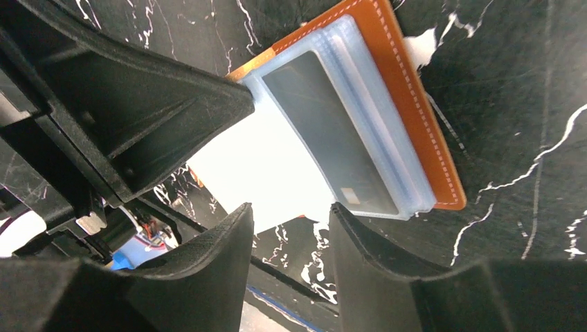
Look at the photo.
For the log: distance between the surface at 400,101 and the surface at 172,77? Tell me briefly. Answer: 10 centimetres or so.
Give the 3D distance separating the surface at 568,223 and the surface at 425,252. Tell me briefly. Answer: approx 7 centimetres
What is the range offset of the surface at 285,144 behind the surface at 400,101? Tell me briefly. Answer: Looks like 4 centimetres.
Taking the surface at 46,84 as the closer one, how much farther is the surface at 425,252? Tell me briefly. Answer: 8 centimetres more distance.
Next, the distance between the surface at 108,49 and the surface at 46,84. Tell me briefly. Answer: Approximately 2 centimetres.
